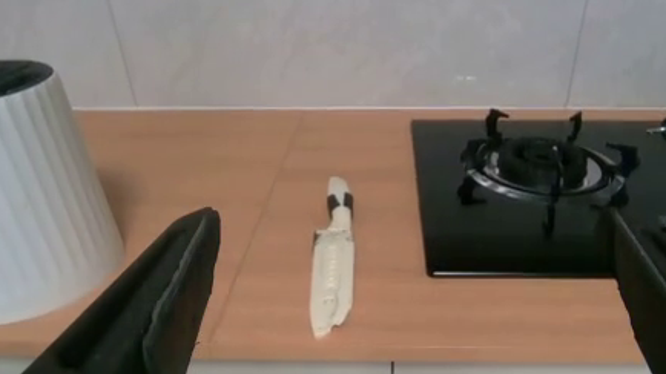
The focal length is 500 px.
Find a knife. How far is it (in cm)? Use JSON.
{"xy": [332, 258], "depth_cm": 45.6}
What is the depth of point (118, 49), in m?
0.88
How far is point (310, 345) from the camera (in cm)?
42.3
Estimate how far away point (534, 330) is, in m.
0.42
